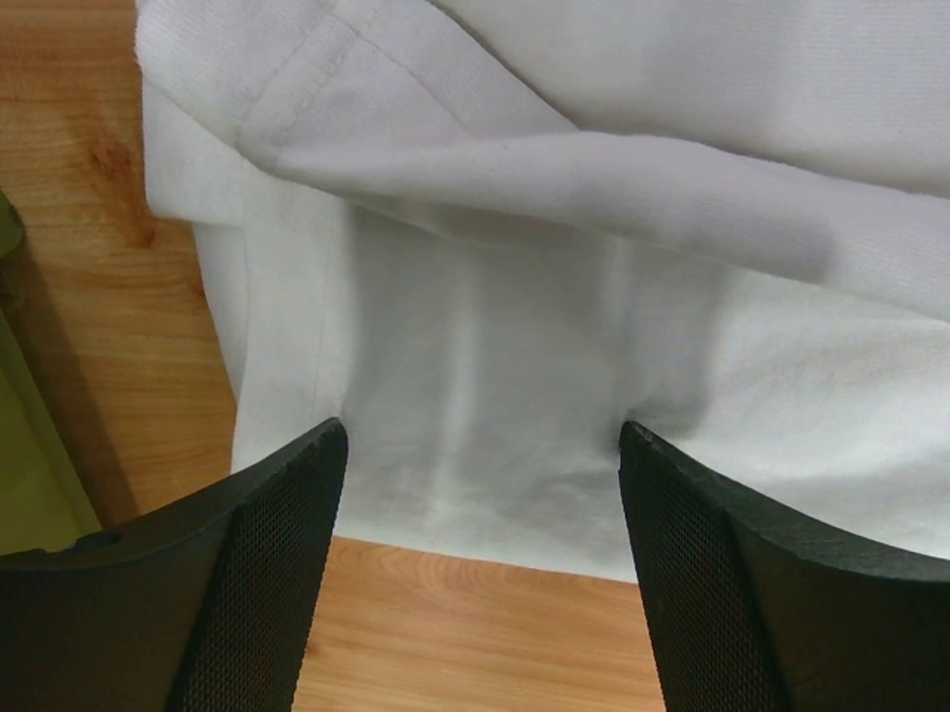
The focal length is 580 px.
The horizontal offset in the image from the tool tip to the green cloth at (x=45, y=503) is 11cm to the left.
